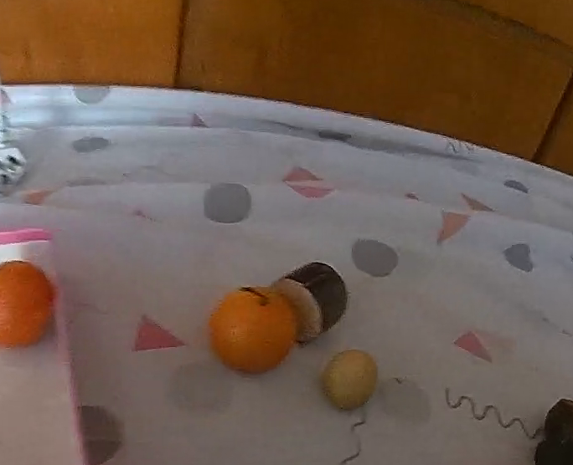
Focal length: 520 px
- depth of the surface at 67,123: 403 millimetres
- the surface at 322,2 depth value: 424 millimetres
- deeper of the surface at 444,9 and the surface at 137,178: The surface at 444,9
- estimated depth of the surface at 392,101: 486 millimetres
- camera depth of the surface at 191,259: 290 millimetres
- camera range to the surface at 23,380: 194 millimetres
